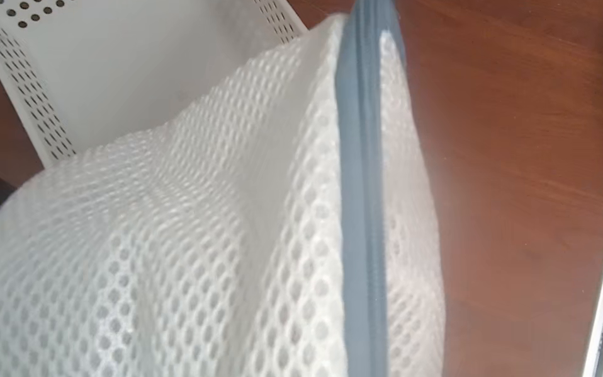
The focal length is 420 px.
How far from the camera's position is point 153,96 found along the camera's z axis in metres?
0.507

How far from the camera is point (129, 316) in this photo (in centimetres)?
11.6

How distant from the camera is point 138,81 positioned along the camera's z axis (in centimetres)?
51.7

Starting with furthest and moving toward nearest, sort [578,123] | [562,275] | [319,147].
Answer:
[578,123] → [562,275] → [319,147]

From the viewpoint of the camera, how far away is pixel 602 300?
35.8cm

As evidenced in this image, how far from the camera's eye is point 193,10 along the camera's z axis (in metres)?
0.538

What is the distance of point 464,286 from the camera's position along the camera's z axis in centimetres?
38.4

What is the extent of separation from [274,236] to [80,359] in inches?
2.76

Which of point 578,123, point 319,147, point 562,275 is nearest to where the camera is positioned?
point 319,147

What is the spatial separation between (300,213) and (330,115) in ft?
0.073

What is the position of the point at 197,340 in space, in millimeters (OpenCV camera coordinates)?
(-22, 31, 92)

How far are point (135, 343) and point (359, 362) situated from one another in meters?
0.069

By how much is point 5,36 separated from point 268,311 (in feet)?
1.752

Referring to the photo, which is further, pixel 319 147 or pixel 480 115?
pixel 480 115

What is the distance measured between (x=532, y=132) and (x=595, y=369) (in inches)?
8.94

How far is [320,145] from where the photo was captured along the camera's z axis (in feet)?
0.291

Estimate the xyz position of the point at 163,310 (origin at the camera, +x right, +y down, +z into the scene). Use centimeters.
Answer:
(-3.2, 2.8, 10.5)

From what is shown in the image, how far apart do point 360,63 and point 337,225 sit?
0.038 m

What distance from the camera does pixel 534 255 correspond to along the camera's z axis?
0.383 meters

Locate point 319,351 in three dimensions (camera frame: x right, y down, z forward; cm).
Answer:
(0.3, 2.5, 6.7)

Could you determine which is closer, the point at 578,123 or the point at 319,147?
the point at 319,147

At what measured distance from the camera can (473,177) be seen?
0.420 meters

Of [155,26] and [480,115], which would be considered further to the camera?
[155,26]
